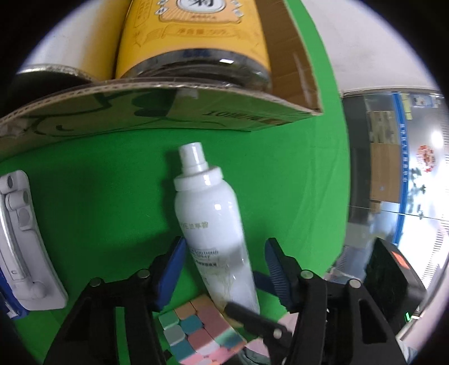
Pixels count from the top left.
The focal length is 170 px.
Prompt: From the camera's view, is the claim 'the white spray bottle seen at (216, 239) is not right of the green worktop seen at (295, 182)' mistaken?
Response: no

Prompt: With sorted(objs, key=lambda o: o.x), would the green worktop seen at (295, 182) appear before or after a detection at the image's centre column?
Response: after

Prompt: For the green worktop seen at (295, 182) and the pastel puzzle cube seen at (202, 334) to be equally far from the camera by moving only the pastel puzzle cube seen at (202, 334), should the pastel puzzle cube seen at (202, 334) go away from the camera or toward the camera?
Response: away from the camera

